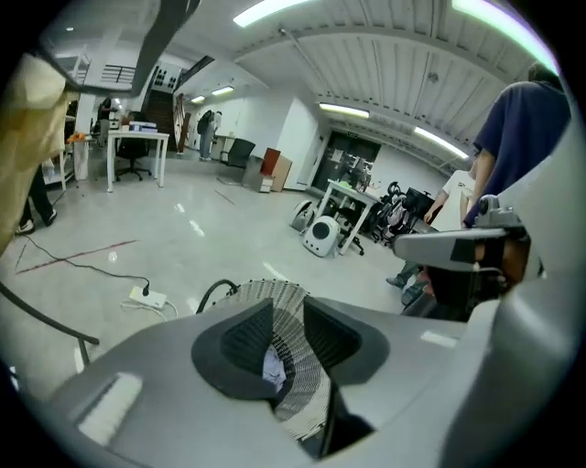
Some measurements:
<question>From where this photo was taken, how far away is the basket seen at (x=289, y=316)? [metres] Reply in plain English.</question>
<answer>Around 0.48 meters.</answer>
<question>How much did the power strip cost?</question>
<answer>I can't tell its price from a photo.</answer>
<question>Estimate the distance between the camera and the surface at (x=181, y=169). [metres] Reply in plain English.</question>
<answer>Close to 2.44 meters.</answer>
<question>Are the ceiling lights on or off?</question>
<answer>They're on.</answer>
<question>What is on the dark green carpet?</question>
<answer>The floor is pale and shiny, not carpeted.</answer>
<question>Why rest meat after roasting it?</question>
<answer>Resting lets the juices settle, so less runs out when you carve it.</answer>
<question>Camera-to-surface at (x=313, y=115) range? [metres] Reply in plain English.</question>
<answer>Around 3.21 meters.</answer>
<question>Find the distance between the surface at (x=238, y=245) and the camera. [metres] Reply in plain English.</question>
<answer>Roughly 1.15 meters from the viewpoint.</answer>
